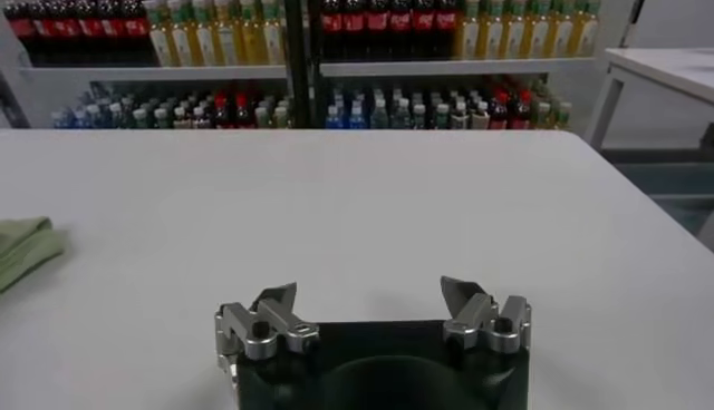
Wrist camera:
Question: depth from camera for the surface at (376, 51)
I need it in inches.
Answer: 47 in

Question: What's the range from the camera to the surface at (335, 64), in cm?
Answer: 116 cm

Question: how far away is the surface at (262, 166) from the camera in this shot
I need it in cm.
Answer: 46 cm

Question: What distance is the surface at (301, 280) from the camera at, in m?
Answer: 0.29 m

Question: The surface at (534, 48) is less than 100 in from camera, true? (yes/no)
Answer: yes

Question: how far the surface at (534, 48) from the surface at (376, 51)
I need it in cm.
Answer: 50 cm

